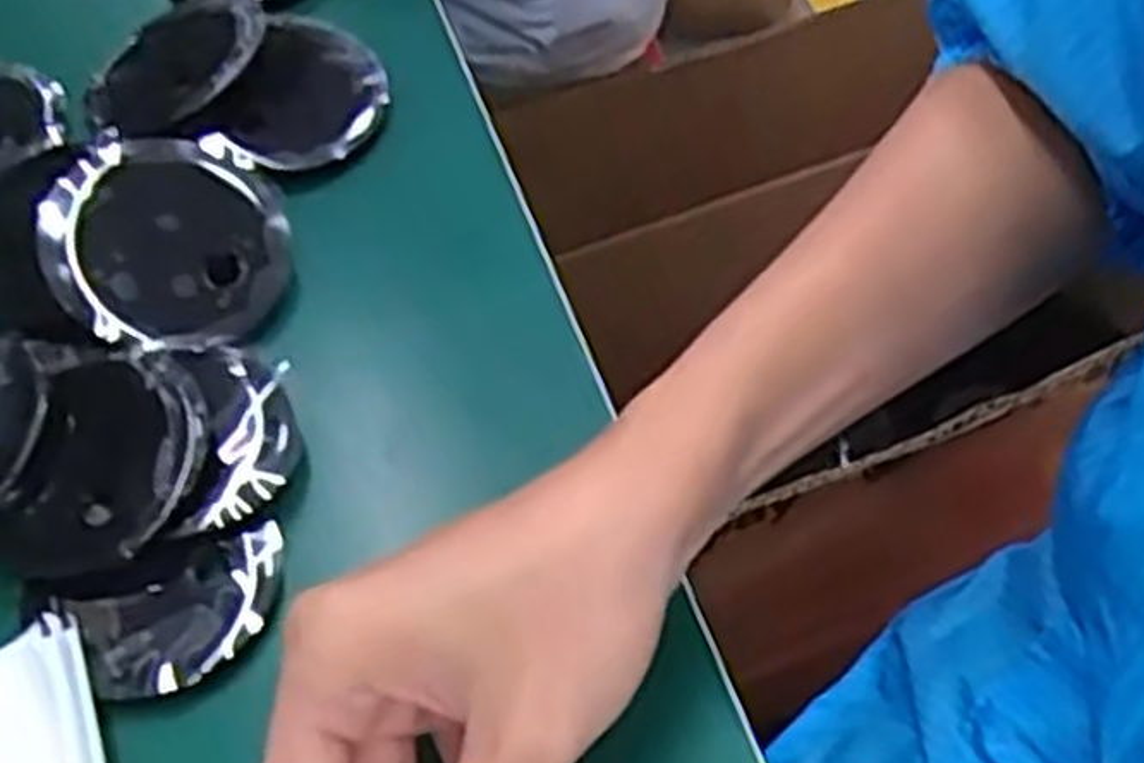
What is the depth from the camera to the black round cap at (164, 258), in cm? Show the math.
Edge pixels: (36, 245), (292, 245)
Actual span across the line of sight: about 9.2 cm
Span in the image = 292 - 36 = 256 px
Focal length: about 1300 px
Distance from the camera = focal length * actual span / span in the image = 1300 * 9.2 / 256 = 46.7 cm
